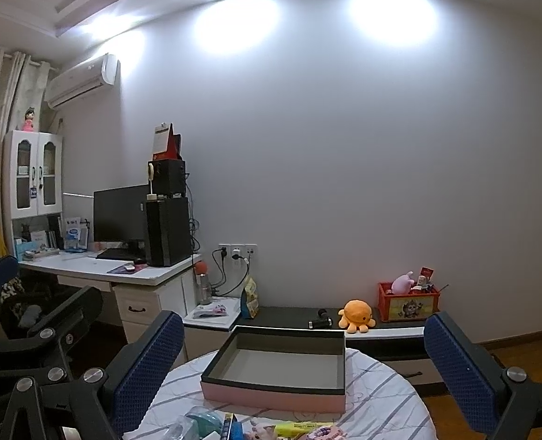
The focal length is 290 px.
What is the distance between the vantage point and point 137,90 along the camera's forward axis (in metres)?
1.79

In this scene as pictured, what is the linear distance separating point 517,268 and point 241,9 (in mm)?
2545

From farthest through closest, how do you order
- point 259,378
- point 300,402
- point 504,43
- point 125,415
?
point 504,43, point 259,378, point 300,402, point 125,415

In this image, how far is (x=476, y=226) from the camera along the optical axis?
139.6 cm

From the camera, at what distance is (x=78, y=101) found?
1.94 meters

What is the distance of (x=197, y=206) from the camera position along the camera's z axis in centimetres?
174.6

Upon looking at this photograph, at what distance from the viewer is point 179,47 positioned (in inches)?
66.80

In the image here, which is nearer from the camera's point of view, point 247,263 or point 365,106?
point 365,106

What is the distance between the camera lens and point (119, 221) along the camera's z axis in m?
1.70

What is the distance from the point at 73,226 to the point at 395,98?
8.285 feet

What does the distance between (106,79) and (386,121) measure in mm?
2006

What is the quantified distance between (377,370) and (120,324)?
216.9cm

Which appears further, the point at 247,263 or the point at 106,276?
the point at 247,263

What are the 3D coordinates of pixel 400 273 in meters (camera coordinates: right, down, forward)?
(0.745, 0.308, 1.520)

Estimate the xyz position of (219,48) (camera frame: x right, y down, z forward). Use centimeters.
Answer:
(-36.4, -112.8, 163.5)

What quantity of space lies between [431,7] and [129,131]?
226.2 centimetres

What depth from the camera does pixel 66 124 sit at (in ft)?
6.53

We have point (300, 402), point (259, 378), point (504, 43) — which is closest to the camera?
point (300, 402)

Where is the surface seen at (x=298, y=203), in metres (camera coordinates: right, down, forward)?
(0.151, -0.092, 1.611)

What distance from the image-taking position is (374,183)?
1512 mm

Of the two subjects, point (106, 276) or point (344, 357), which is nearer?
point (344, 357)

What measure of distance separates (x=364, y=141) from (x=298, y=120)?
0.39 metres

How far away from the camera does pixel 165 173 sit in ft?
4.84
